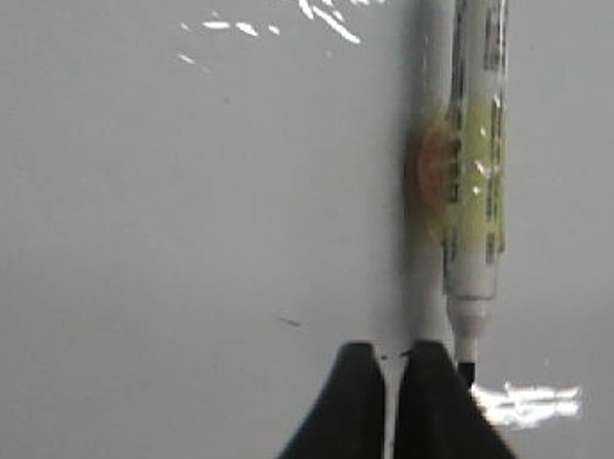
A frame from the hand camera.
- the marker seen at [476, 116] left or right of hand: Right
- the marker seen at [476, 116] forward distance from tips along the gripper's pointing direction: 13.9 cm
